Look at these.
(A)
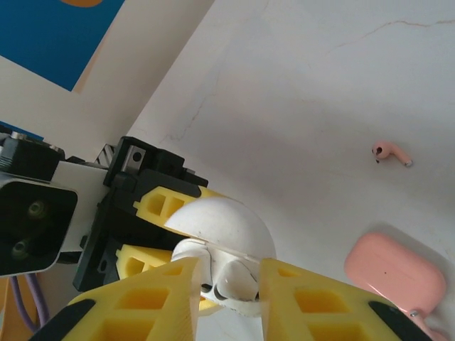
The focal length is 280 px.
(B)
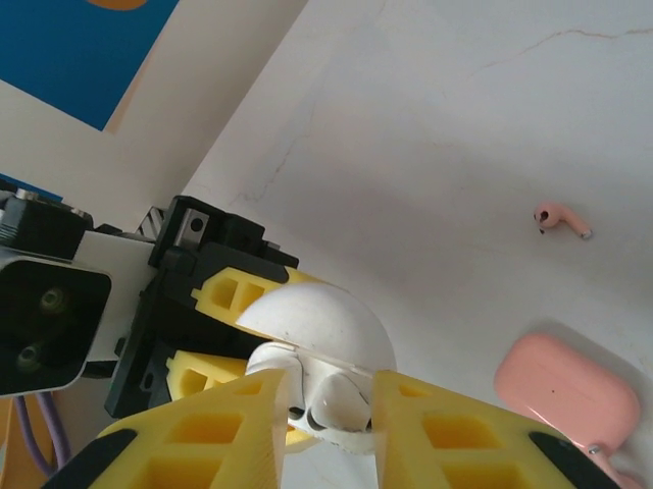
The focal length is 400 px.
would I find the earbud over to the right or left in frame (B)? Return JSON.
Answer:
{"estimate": "right"}
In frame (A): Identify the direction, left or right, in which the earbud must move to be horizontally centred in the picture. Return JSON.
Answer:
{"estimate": "left"}
